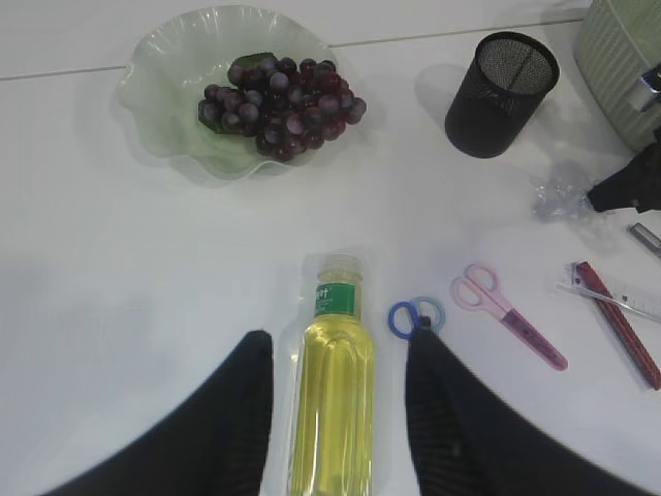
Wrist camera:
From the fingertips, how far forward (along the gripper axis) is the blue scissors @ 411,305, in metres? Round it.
0.32

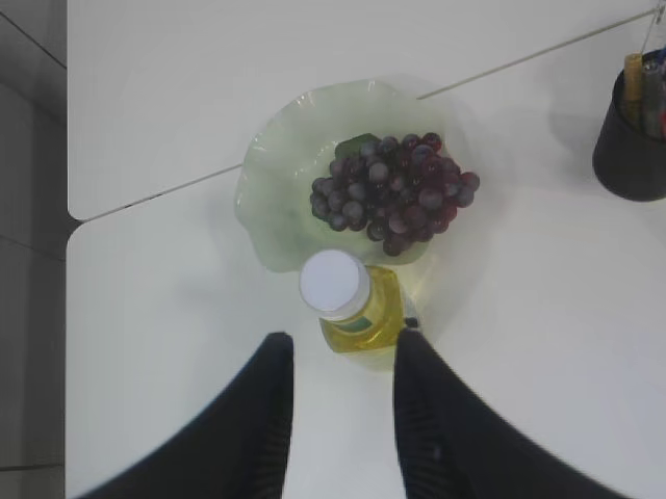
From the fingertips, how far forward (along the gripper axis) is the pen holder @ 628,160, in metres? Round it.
0.31

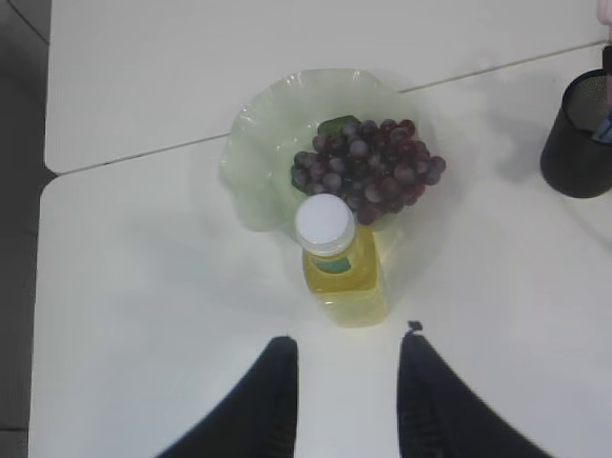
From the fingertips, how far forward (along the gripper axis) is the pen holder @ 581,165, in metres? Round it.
0.38

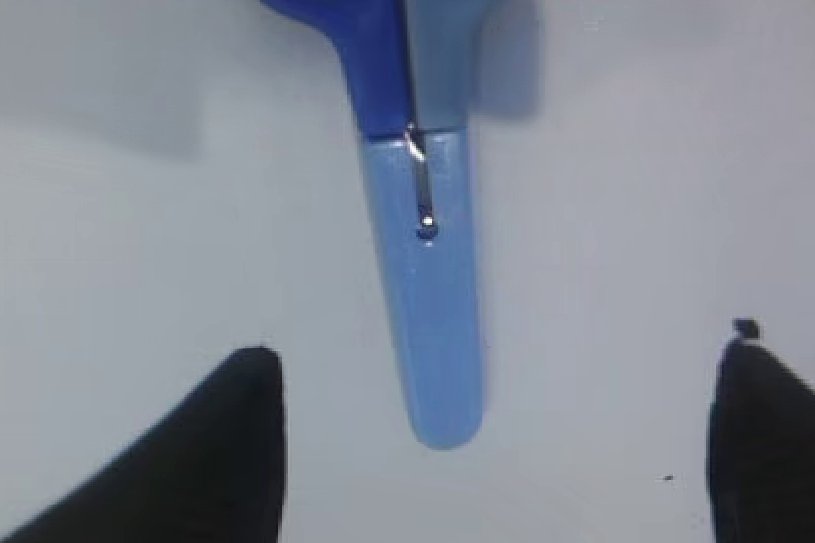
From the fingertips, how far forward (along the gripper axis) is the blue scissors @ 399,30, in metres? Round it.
0.06

